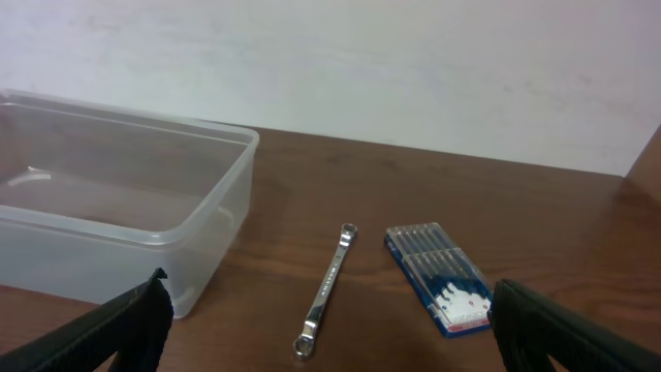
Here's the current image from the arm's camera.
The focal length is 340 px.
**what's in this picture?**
a silver wrench and a flat blue case with a ribbed, see-through-looking top lie on a dark brown wooden surface beside a pale plastic bin, with black gripper fingers at the lower edges.

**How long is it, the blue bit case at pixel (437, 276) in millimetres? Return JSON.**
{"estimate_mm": 134}

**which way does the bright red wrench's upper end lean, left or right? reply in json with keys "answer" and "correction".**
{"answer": "right", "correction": "the wrench is silver, not bright red"}

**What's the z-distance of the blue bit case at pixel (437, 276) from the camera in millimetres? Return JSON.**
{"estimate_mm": 335}

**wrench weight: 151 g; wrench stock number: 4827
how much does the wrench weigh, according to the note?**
the wrench weighs 151 g.

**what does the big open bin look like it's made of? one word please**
plastic

